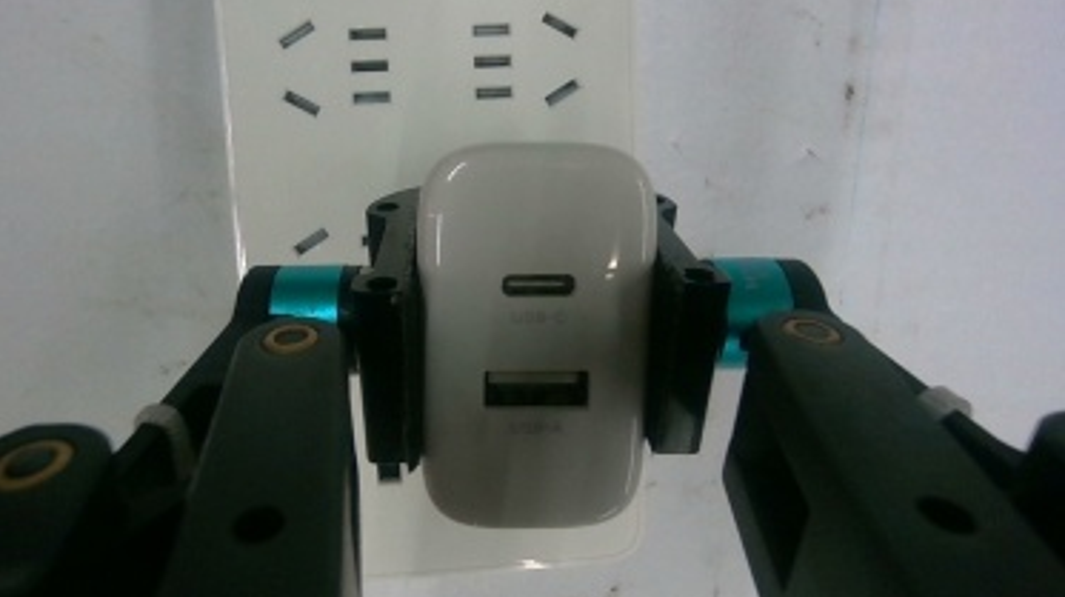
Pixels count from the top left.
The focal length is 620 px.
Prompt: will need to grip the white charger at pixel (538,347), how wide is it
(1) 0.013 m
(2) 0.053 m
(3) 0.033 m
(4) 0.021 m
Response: (3)

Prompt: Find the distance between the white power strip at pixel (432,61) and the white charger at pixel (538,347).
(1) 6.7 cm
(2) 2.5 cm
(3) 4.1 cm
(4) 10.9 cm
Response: (1)

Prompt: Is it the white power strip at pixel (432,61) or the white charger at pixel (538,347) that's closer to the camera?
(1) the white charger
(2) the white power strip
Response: (1)

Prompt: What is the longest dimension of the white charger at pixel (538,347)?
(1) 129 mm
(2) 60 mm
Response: (2)

